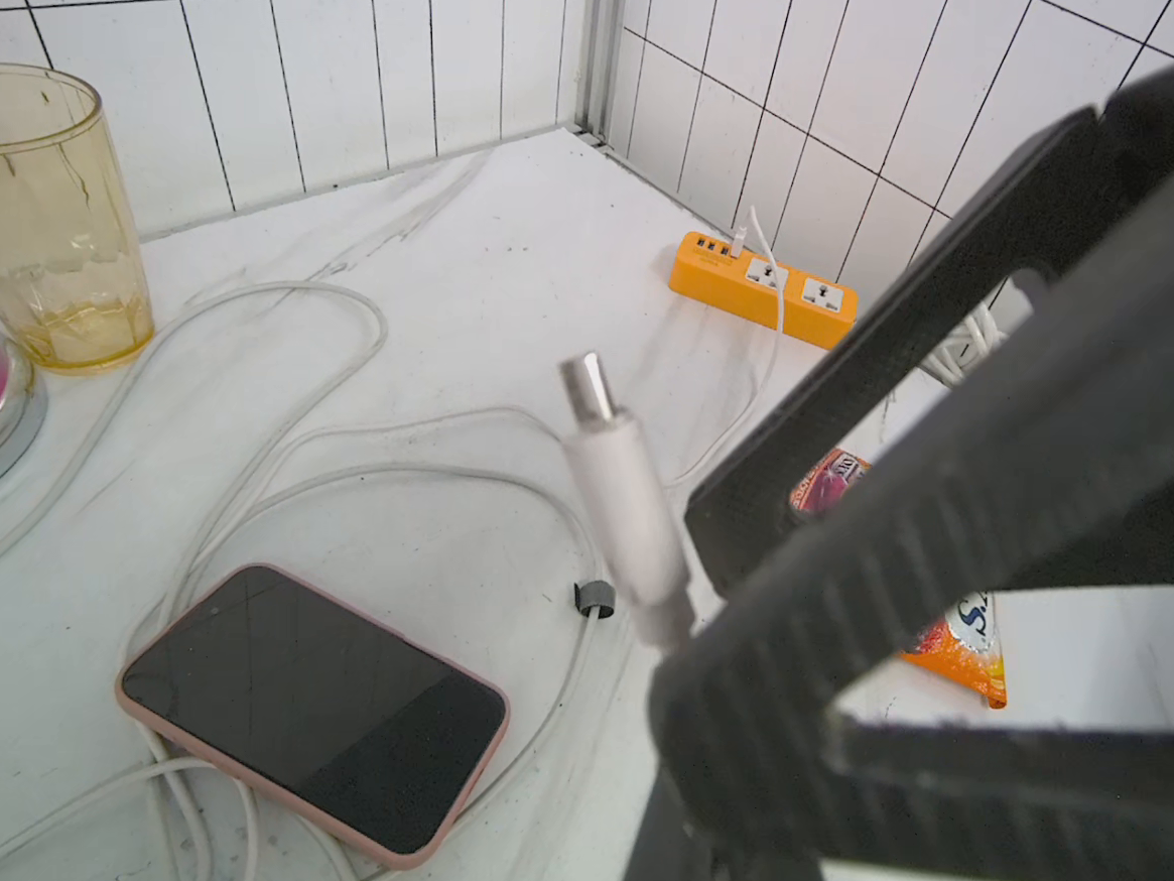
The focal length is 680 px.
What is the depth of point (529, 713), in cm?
31.2
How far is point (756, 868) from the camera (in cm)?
6.8
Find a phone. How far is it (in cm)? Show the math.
Position in the image: (276, 684)
Edges: (175, 622), (470, 793)
Apparent size = √((470 - 175)² + (793 - 622)²) = 341 px
Real size ≈ 14.2 cm
Depth = focal length · real size / apparent size = 680 · 14.2 / 341 = 28.3 cm
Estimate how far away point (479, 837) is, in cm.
27.6
